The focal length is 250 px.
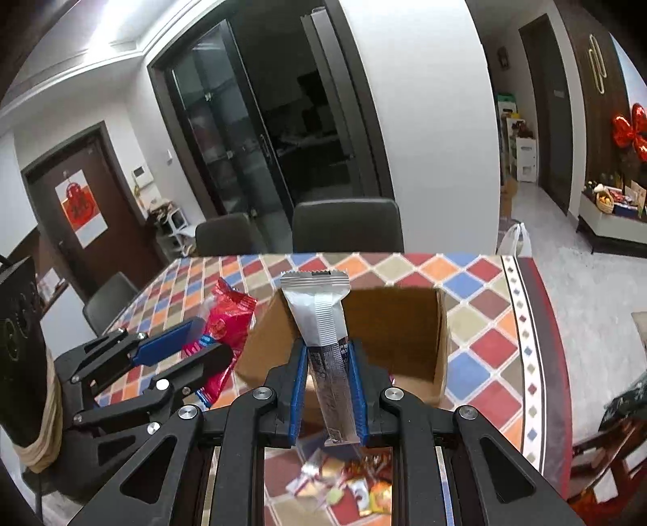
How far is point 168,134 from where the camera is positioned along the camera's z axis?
4.739 feet

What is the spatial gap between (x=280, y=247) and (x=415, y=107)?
4.843 ft

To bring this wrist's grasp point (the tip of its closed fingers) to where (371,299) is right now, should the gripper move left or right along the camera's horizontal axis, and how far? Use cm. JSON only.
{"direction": "right", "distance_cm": 5.6}

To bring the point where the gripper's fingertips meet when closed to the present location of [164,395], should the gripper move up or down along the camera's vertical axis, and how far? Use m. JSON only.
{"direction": "down", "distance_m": 0.018}

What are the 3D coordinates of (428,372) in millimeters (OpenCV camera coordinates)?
(152, 141, 335)

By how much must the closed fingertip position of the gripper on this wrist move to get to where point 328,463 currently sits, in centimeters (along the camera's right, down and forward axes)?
(0.0, 20.9, 13.7)

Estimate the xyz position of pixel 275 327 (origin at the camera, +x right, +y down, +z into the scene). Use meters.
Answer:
(-0.074, 0.071, 0.352)

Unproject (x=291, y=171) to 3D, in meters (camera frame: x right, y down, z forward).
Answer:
(-0.290, -0.873, 1.886)

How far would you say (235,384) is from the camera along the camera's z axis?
42.3cm

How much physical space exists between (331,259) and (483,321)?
1.353ft

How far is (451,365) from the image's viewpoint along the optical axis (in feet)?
1.119

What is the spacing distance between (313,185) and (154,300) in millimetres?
1510

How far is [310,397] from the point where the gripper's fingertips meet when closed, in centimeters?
14.2

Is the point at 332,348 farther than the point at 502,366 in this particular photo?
No

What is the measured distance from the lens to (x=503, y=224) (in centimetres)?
133.9

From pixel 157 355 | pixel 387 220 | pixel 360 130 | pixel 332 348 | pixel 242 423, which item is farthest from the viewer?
pixel 360 130

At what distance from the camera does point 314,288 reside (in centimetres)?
11.2

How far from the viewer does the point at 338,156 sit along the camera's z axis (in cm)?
170.8

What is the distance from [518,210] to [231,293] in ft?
8.913

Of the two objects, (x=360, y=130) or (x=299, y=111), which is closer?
(x=360, y=130)

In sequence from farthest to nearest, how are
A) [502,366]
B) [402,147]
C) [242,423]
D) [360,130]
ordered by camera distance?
[360,130], [402,147], [502,366], [242,423]

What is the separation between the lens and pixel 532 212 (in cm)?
179.7

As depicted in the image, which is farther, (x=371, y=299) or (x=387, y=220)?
(x=387, y=220)

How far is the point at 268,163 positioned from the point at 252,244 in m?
0.860

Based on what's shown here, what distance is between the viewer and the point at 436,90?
819mm

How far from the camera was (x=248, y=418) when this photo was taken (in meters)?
0.061

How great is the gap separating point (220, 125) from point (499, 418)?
2.011m
